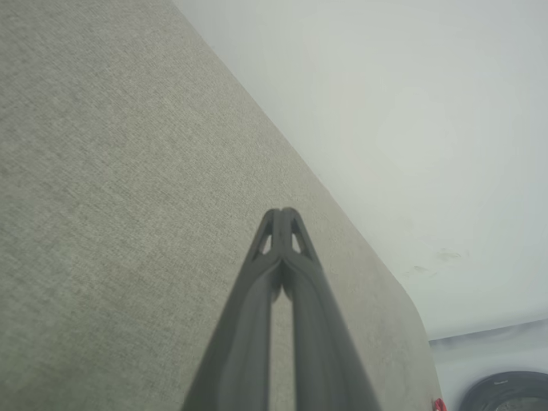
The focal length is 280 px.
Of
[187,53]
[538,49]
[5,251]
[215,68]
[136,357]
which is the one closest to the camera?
[5,251]

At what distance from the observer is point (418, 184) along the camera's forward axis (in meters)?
0.679

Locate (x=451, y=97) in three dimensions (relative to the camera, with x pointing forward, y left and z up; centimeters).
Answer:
(53.5, -35.9, 22.0)

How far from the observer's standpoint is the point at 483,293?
899 millimetres

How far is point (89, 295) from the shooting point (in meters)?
0.150

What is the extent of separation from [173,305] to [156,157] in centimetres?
10.9

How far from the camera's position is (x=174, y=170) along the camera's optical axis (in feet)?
0.740

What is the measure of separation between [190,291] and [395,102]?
552 mm

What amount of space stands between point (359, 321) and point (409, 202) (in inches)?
18.16

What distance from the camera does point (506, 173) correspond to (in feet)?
2.030

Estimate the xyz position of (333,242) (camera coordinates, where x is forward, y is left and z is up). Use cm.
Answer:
(40.1, -8.5, -5.3)

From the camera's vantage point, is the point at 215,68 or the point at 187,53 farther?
the point at 215,68

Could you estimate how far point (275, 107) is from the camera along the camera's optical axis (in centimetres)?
61.1

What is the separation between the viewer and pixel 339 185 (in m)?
0.718

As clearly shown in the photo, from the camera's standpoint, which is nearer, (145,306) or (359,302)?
(145,306)

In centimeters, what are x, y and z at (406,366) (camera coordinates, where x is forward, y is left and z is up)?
(43.6, -21.0, -25.7)

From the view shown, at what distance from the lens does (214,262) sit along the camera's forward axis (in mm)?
219

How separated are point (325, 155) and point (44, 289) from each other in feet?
1.975

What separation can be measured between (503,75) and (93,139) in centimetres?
67.0

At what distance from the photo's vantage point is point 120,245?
0.559 feet

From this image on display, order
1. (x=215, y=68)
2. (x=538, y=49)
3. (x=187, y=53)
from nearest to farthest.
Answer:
(x=187, y=53) → (x=215, y=68) → (x=538, y=49)

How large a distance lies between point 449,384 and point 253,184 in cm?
116.5

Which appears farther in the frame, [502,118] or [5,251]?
[502,118]
